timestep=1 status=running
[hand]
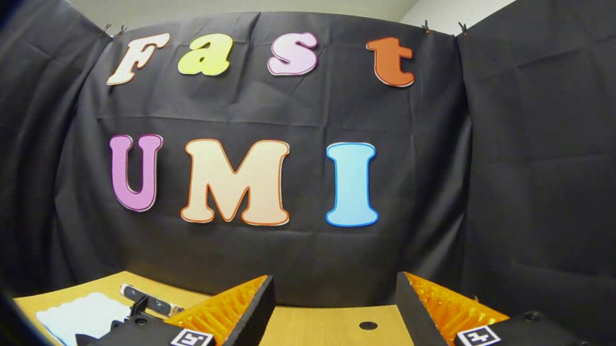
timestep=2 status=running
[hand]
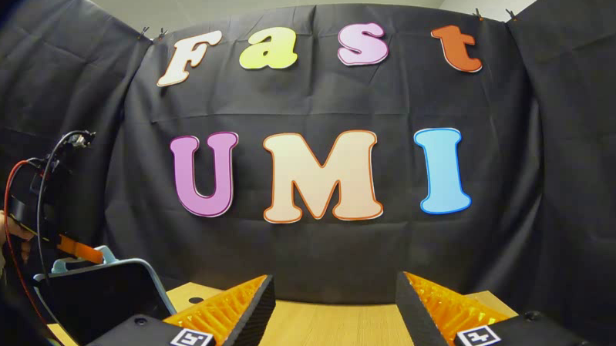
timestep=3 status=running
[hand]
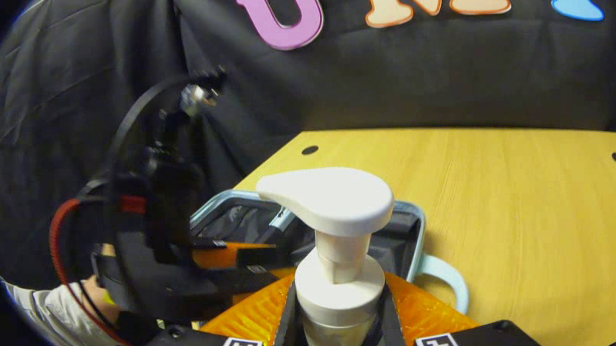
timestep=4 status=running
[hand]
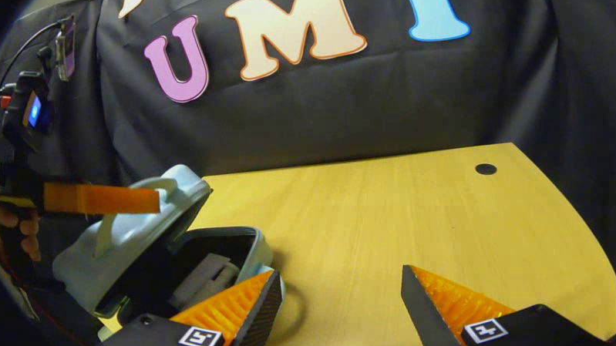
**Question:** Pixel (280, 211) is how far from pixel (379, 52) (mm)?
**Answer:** 540

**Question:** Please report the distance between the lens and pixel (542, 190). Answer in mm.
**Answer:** 352

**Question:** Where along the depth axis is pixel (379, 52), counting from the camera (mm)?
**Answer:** 562

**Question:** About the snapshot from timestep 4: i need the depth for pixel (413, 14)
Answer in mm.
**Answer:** 484

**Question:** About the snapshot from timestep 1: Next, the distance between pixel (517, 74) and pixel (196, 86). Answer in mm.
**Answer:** 1213

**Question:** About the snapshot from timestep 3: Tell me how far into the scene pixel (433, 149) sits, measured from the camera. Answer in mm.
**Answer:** 550

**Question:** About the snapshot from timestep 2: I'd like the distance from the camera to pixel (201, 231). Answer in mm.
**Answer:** 806

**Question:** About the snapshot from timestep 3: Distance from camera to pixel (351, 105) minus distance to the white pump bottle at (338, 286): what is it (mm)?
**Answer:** 612

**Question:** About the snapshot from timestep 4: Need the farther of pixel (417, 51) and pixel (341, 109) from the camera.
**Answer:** pixel (341, 109)

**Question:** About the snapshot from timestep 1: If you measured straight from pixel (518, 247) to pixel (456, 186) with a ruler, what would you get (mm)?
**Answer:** 370

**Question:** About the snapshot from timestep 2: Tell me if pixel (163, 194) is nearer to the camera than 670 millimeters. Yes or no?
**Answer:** No.

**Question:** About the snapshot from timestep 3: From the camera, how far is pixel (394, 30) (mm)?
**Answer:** 493

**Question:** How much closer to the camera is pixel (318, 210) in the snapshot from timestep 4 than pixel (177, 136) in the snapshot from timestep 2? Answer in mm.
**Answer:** 297

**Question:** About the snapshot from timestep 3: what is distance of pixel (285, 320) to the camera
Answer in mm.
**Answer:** 90

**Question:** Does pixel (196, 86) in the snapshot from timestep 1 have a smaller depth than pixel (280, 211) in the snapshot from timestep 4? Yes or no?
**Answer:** No.

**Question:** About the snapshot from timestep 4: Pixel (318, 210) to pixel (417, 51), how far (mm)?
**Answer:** 538

